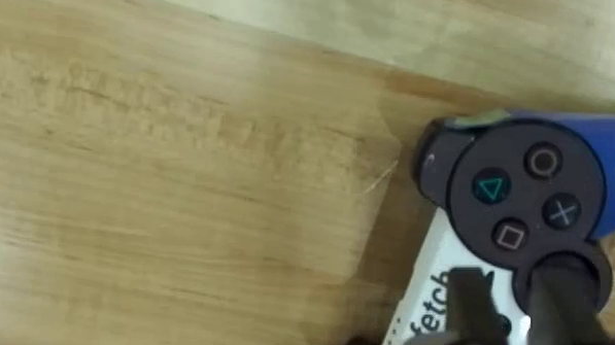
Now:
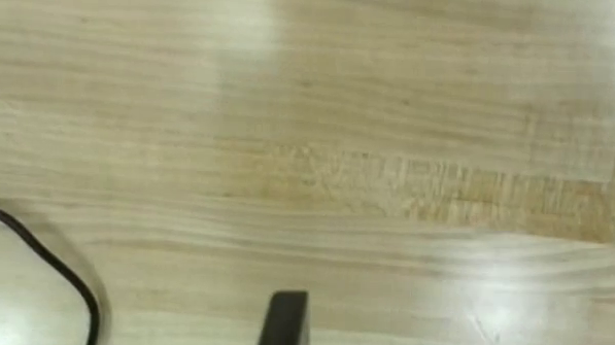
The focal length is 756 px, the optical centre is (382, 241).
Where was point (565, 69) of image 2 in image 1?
out of view
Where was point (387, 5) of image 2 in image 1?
out of view
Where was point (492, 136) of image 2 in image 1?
out of view
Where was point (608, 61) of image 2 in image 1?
out of view
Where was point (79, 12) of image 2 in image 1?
out of view
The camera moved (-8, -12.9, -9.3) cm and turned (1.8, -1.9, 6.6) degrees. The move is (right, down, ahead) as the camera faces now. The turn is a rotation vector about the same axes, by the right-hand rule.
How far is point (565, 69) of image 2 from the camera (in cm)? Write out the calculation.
In image 1: out of view, so can't triangulate
Depth by eye ≈ 29.6 cm
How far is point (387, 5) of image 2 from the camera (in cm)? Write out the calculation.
In image 1: out of view, so can't triangulate
Depth by eye ≈ 28.0 cm
